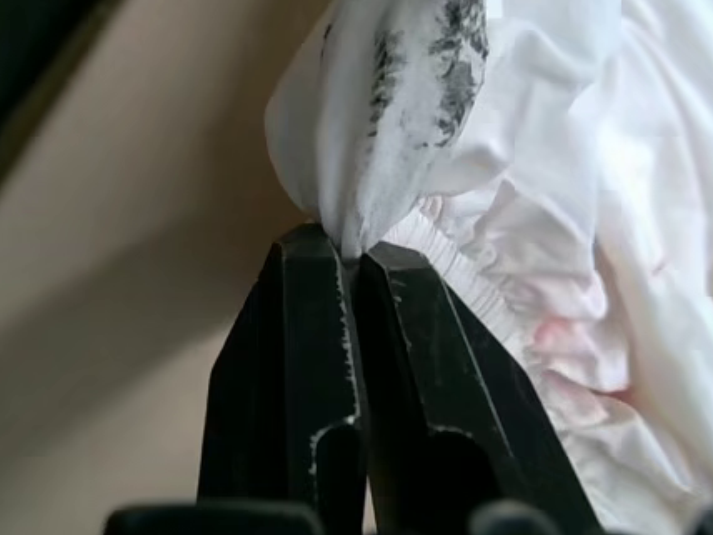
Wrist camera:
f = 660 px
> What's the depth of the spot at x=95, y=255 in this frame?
The z-distance from the camera to the spot at x=95, y=255 is 4.5 inches.
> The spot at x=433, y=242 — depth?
The distance from the camera to the spot at x=433, y=242 is 4.8 inches.
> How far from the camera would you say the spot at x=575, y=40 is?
The distance from the camera to the spot at x=575, y=40 is 5.3 inches.
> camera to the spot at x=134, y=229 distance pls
From the viewpoint of this photo, the spot at x=134, y=229 is 4.7 inches away.
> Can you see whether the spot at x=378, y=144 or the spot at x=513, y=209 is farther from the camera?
Of the spot at x=378, y=144 and the spot at x=513, y=209, the more remote from the camera is the spot at x=513, y=209.
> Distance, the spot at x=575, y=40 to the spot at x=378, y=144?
The spot at x=575, y=40 and the spot at x=378, y=144 sit about 2.9 inches from each other.
